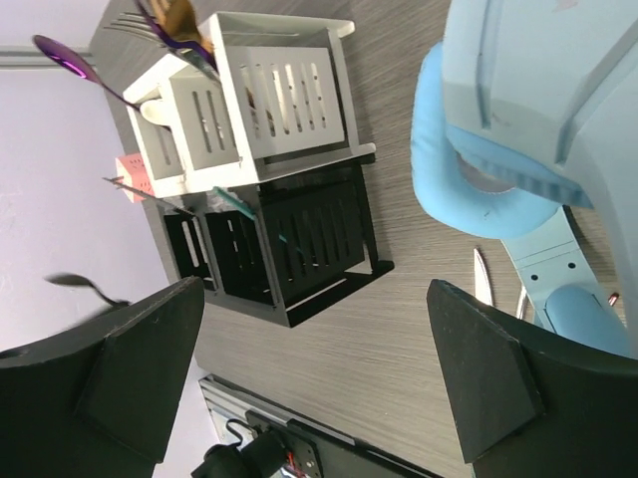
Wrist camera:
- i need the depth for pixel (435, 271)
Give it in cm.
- The camera is 33.7 cm from pixel (435, 271).
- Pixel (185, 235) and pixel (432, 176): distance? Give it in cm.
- Straight line: 27.6 cm.
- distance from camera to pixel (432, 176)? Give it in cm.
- Approximately 22.5 cm.
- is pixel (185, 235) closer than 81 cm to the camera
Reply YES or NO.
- YES
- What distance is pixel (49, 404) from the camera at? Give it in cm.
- 6.6 cm.
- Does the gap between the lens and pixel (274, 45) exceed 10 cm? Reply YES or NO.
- YES
